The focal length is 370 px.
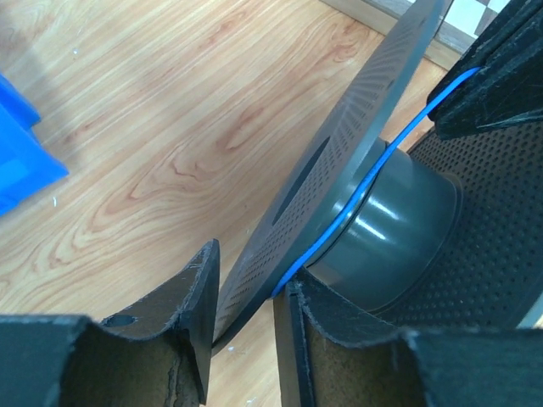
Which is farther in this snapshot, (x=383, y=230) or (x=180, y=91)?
(x=180, y=91)

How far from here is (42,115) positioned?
0.920ft

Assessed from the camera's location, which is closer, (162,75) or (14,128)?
(14,128)

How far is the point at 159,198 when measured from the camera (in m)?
0.283

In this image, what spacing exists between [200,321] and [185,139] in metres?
0.229

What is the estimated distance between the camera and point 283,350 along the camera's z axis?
0.106m

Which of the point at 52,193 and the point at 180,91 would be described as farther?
the point at 180,91

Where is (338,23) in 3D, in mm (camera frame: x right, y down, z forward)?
(60, -161, 332)

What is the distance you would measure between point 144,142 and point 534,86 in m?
0.251

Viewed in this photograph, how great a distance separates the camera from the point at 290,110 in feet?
1.021

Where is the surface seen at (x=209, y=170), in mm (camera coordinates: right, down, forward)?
(-50, -26, 292)

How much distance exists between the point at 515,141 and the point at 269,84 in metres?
0.209

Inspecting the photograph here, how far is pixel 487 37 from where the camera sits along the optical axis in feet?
0.381

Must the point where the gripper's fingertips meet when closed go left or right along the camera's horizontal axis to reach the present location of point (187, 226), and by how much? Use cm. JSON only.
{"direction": "left", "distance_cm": 5.5}

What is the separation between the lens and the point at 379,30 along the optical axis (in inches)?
13.12

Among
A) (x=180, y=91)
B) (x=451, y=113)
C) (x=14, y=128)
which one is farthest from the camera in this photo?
(x=180, y=91)

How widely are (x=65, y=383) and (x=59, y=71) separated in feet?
1.069

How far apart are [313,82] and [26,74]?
9.31 inches

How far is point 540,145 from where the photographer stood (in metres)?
0.131

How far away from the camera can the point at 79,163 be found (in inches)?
10.96

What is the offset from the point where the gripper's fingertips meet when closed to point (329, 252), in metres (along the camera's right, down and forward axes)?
(0.034, 0.001, 0.003)

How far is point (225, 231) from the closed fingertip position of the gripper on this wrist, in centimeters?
13.9

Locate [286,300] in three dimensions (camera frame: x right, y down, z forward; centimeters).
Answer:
(0.4, 2.7, 10.2)

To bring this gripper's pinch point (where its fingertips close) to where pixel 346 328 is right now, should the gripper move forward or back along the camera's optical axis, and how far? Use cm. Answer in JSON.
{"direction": "back", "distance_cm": 7.9}

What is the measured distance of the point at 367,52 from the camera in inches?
13.04

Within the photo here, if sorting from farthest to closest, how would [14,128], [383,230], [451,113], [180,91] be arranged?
[180,91]
[14,128]
[383,230]
[451,113]
